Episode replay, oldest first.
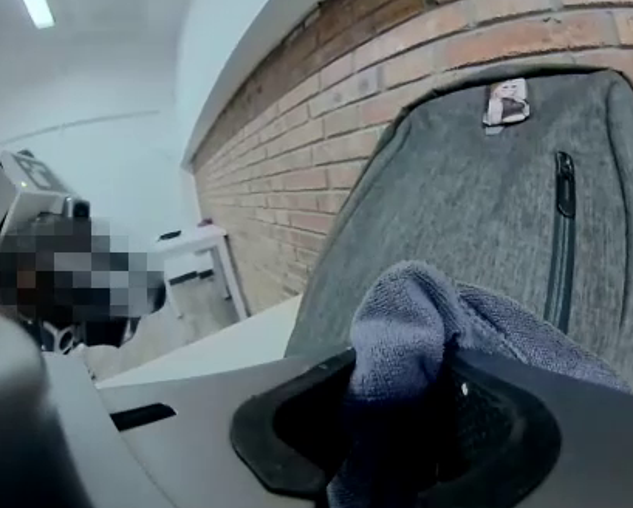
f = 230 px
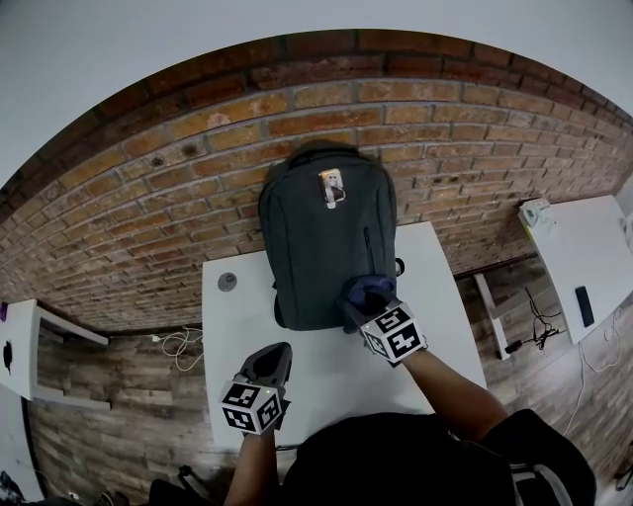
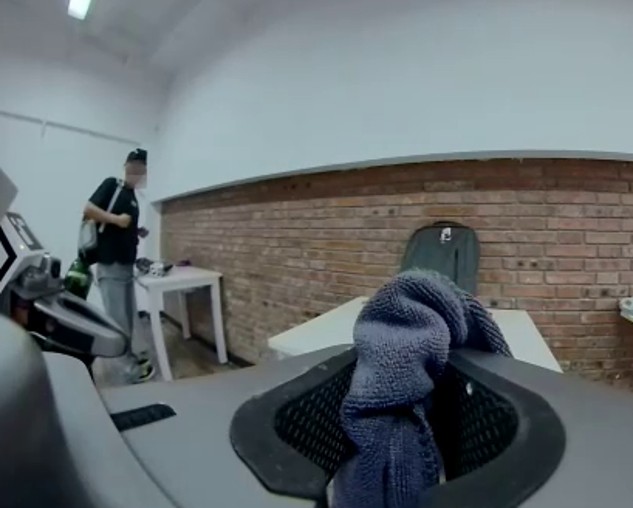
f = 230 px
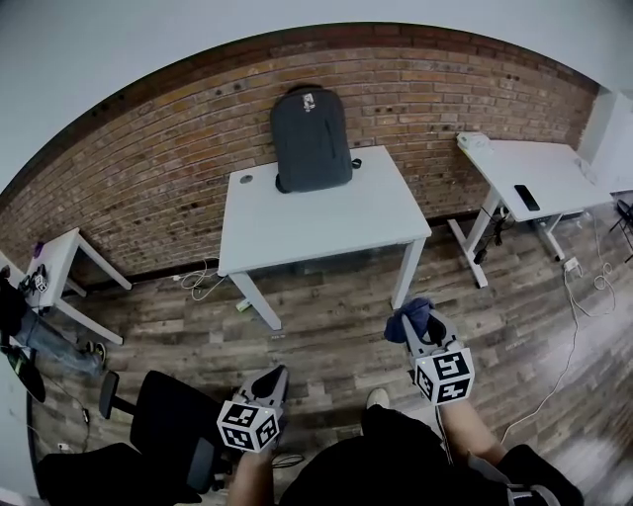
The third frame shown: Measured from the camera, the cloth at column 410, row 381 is 7.8 cm away.
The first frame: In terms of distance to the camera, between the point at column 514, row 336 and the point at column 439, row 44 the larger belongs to the point at column 439, row 44.
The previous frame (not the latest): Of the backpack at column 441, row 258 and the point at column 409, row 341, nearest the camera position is the point at column 409, row 341.
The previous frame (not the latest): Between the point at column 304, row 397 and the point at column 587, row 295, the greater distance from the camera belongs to the point at column 587, row 295.
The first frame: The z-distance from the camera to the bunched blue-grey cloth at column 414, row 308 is 8.1 cm.
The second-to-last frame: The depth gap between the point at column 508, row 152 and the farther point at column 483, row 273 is 19.0 cm.
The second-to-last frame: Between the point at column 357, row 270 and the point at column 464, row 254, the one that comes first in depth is the point at column 464, row 254.
